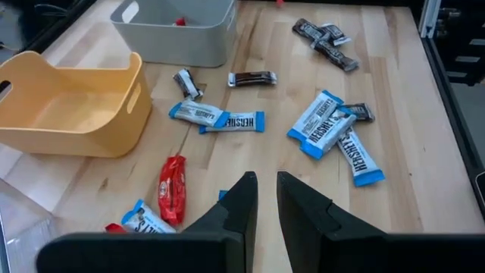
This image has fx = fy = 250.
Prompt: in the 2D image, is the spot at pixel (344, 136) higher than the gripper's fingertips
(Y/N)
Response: Y.

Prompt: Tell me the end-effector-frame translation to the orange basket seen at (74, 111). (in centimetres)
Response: Left by 28.1 cm; down by 3.5 cm; forward by 28.1 cm.

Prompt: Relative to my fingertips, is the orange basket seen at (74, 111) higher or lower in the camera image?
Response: Higher.

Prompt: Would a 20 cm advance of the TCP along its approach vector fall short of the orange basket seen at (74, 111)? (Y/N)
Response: Y.

